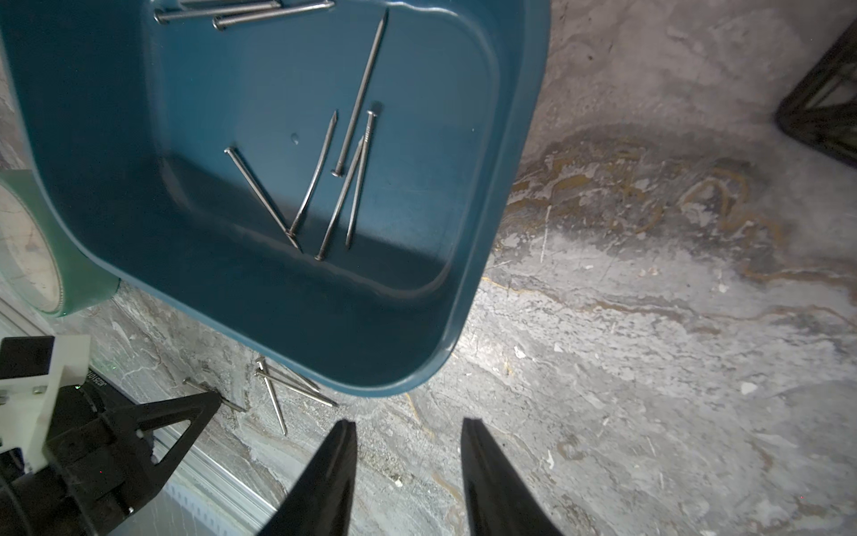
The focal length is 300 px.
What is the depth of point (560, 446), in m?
0.204
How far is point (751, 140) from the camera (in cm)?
13.2
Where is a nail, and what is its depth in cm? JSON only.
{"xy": [346, 185], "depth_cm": 19.0}
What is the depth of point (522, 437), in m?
0.212
